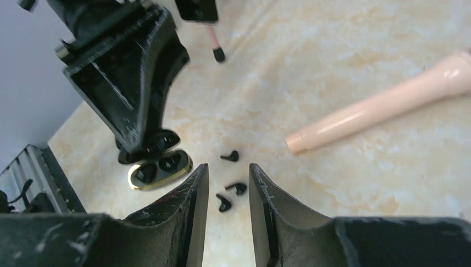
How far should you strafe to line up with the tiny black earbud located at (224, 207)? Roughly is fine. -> 1 centimeter to the left
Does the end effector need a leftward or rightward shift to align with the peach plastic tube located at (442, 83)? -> Right
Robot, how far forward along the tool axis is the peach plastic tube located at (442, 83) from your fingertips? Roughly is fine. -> ~12 centimeters
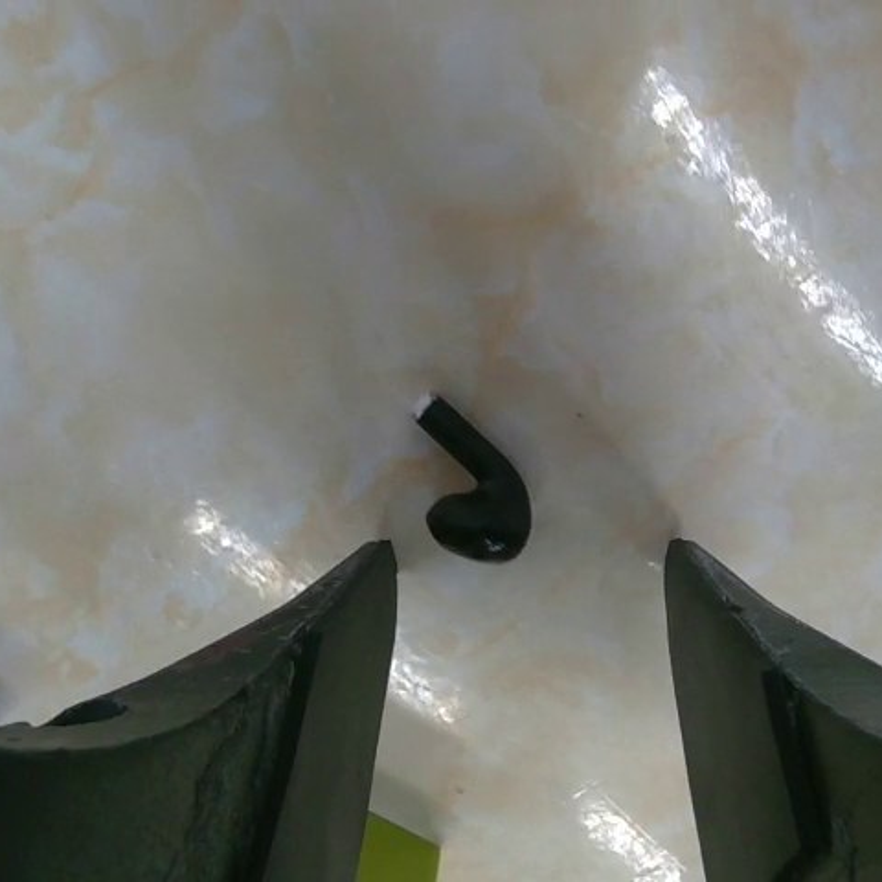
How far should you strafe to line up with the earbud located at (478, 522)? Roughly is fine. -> 1 centimeter to the left
